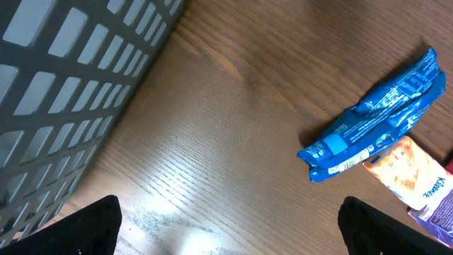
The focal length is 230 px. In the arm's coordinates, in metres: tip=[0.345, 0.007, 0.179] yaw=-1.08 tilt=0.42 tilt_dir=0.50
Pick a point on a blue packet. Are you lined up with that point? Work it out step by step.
Blue packet: at (371, 125)
Spot straight below the gripper: (227, 149)
Error right in the picture: about 0.160 m
Error up in the picture: about 0.032 m
Picture right, in the arm's axes = (cos(yaw), sin(yaw)) = (cos(-1.08), sin(-1.08)) = (0.471, -0.882)
Picture up, in the arm's axes = (-sin(yaw), cos(yaw)) = (0.882, 0.471)
Move = error right * picture right + error up * picture up = 0.160 * (0.471, -0.882) + 0.032 * (0.882, 0.471) = (0.104, -0.126) m
Target = tip + move = (0.345, 0.007) + (0.104, -0.126) = (0.449, -0.119) m
Distance to move = sqrt(0.104^2 + (-0.126)^2) = 0.163 m
Lined up (within 0.02 m)? 0.163 >= 0.02, so no
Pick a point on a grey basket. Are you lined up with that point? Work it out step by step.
Grey basket: at (81, 45)
Spot straight below the gripper: (227, 149)
Error right in the picture: about -0.086 m
Error up in the picture: about 0.080 m
Picture right, in the arm's axes = (cos(yaw), sin(yaw)) = (cos(-1.08), sin(-1.08)) = (0.471, -0.882)
Picture up, in the arm's axes = (-sin(yaw), cos(yaw)) = (0.882, 0.471)
Move = error right * picture right + error up * picture up = -0.086 * (0.471, -0.882) + 0.080 * (0.882, 0.471) = (0.030, 0.114) m
Target = tip + move = (0.345, 0.007) + (0.030, 0.114) = (0.375, 0.121) m
Distance to move = sqrt(0.030^2 + 0.114^2) = 0.118 m
Lined up (within 0.02 m)? 0.118 >= 0.02, so no
